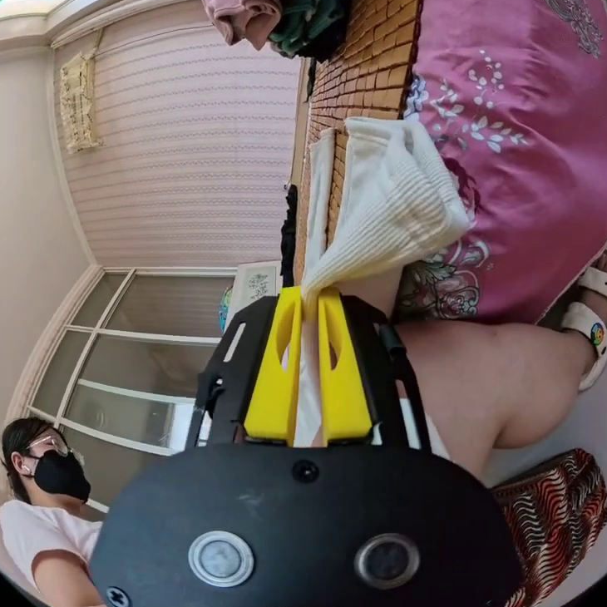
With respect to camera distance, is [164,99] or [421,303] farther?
[164,99]

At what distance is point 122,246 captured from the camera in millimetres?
1935

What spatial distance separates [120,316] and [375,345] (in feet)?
8.456

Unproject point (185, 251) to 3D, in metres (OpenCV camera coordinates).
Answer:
(-1.152, -0.489, 2.056)

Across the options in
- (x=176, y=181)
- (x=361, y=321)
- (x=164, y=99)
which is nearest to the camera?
(x=361, y=321)

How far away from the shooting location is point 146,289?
2.127 m

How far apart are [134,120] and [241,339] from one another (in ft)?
7.101

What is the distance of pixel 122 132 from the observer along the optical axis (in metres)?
1.189

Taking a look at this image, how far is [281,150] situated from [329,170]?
1447 mm

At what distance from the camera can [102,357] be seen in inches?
62.25

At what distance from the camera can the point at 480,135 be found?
9.2 cm

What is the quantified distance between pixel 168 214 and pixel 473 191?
222.0cm

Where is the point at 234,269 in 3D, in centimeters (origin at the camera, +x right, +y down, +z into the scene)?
(-68.5, -33.0, 224.7)

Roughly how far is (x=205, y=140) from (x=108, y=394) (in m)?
2.080

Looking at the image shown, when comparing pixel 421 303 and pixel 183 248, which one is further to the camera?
pixel 183 248

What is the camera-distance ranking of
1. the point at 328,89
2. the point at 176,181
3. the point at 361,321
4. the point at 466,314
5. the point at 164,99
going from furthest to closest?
the point at 176,181, the point at 164,99, the point at 328,89, the point at 466,314, the point at 361,321

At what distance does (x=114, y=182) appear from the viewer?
146.6 cm

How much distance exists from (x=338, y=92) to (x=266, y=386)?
0.482 metres

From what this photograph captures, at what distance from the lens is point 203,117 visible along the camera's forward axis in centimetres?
124.6

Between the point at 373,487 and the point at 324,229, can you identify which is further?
the point at 324,229

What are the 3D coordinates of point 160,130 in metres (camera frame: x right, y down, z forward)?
(-1.095, -1.272, 1.256)

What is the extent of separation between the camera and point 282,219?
1907mm

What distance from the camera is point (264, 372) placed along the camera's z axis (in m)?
0.076
